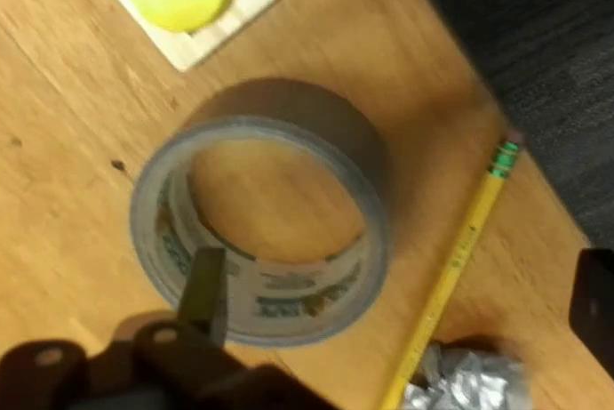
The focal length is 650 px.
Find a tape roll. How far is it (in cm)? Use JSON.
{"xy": [298, 302], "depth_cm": 25.0}
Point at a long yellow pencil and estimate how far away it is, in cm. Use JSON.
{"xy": [511, 147], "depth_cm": 24.1}
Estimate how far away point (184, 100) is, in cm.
26.8
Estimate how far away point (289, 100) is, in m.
0.23
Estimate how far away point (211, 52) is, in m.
0.25
